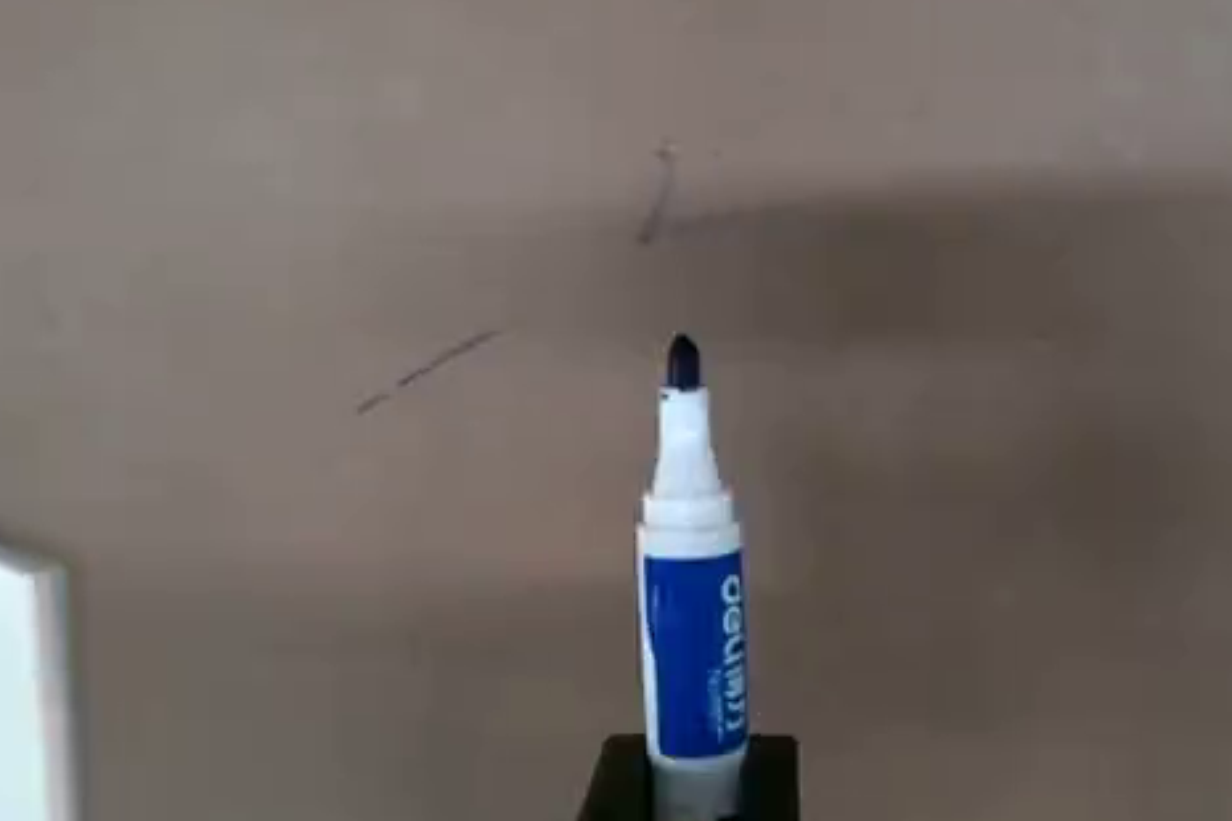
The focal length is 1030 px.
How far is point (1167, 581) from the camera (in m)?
0.195
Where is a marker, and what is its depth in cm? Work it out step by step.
Location: (687, 536)
Opposite edges: (646, 696), (746, 691)
Apparent size = √((746 - 646)² + (696 - 691)²) = 100 px
Physical size ≈ 1.3 cm
Distance = focal length × physical size / apparent size = 1030 × 1.3 / 100 = 13.4 cm
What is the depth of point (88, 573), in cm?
30.2
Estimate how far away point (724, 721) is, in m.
0.136
